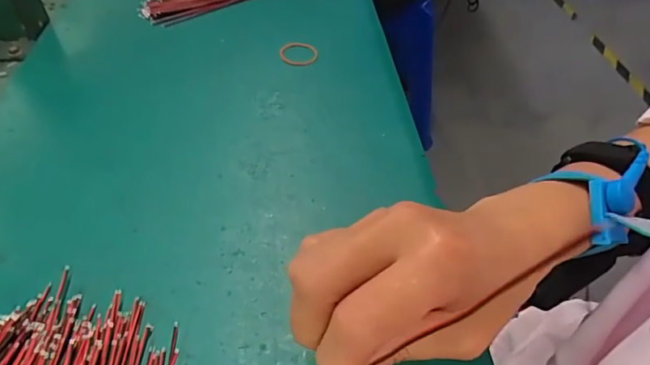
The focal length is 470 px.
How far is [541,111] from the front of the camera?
1550mm

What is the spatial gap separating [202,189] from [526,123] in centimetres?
143.4

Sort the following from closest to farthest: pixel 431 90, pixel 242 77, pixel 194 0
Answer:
pixel 242 77 < pixel 194 0 < pixel 431 90

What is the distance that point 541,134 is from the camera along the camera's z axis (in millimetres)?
1484

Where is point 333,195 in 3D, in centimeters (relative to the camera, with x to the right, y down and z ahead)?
(0.5, 0.8, 29.9)

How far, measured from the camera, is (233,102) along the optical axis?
363 mm

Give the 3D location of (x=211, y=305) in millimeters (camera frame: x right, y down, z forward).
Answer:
(-59, 64, 247)

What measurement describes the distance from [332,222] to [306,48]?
0.191 metres

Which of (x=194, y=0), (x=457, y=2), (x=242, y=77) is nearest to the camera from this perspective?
(x=242, y=77)

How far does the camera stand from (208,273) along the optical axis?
0.854 feet

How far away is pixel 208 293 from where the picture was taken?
25.1 cm

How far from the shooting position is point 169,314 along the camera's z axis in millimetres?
242

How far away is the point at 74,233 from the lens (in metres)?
0.280

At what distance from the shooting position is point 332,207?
0.959 feet

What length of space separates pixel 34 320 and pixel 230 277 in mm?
96

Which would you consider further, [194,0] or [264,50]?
[194,0]

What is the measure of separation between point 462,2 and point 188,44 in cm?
93.4

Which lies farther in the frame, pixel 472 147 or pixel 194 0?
pixel 472 147

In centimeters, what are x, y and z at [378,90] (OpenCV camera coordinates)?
(4.3, -7.3, 37.4)

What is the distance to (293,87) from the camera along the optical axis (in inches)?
14.83

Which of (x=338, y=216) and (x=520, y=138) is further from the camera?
(x=520, y=138)

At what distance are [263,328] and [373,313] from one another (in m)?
0.108

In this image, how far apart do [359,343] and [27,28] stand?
435 millimetres
